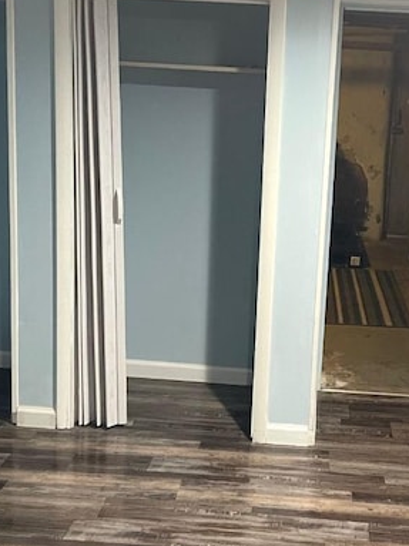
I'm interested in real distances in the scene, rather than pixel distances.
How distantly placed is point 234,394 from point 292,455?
0.78m

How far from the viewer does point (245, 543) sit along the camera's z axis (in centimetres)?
339

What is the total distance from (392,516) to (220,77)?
238 centimetres

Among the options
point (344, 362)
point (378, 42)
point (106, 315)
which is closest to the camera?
point (106, 315)

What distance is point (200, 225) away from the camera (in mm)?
4828

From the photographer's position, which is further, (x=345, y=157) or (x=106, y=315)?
(x=345, y=157)

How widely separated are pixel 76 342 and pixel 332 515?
150 centimetres

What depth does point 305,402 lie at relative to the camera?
4247mm

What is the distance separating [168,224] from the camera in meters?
4.86

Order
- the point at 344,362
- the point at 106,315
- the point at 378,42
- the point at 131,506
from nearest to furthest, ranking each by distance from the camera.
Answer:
the point at 131,506, the point at 106,315, the point at 344,362, the point at 378,42

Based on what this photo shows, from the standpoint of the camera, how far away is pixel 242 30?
4.62 meters

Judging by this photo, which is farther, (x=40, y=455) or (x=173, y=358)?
(x=173, y=358)

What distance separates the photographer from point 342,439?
14.2 ft

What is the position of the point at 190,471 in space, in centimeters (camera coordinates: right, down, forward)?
(-6, 88, 397)

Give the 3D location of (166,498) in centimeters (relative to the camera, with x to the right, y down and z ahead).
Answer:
(-16, 94, 373)

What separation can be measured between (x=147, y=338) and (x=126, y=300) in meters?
0.26

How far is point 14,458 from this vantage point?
4.07 m

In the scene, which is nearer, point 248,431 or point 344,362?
point 248,431

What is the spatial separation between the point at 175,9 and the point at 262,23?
0.46 m

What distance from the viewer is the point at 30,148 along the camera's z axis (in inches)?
162

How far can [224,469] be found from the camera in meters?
3.99

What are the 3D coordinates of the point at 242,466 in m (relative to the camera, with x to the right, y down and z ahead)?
(0.18, 0.88, 4.03)

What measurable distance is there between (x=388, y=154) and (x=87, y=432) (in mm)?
5176
